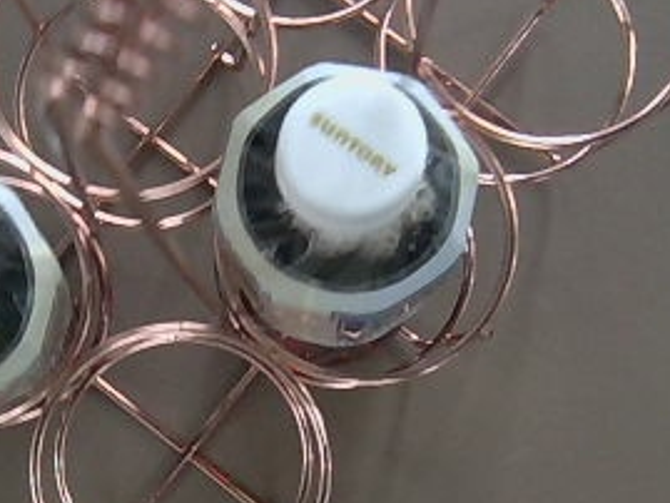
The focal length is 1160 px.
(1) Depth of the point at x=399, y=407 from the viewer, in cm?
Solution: roughly 45.1 cm
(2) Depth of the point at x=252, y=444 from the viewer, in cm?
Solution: roughly 44.4 cm
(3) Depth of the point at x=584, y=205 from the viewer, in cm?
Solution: roughly 46.7 cm
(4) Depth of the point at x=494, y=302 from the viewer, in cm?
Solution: roughly 45.5 cm
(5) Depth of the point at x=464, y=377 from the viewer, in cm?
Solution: roughly 45.4 cm
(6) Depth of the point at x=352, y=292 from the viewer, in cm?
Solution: roughly 28.2 cm
